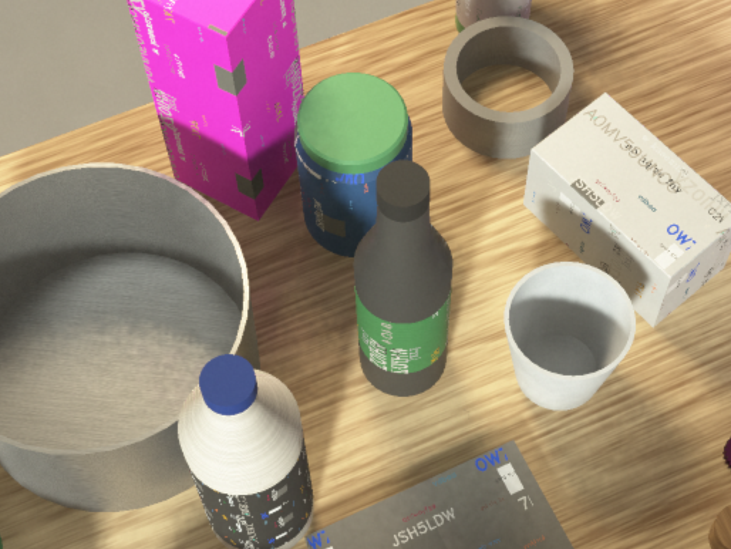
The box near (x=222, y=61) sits 88.5 centimetres from the camera.
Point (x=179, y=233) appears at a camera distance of 99.8 centimetres.
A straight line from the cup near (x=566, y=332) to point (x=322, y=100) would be 23.2 centimetres long.
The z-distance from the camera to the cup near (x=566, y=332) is 100.0 centimetres.
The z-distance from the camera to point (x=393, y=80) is 110.9 centimetres.
